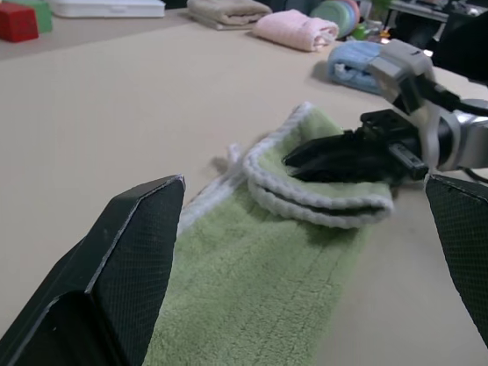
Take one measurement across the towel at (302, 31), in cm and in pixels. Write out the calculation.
True span ≈ 15.7 cm
Edge pixels: (261, 18), (333, 41)
Span in pixels = √((333 − 261)² + (41 − 18)²) = 76 px
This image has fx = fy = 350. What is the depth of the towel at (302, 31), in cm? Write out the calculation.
Depth = focal length × true span / span in pixels = 350 × 15.7 / 76 = 72.3 cm
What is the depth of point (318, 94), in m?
0.484
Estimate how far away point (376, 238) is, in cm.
24.5
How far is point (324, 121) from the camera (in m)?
0.322
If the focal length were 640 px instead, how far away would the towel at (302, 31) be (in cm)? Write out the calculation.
Depth = focal length × true span / span in pixels = 640 × 15.7 / 76 = 132.2 cm
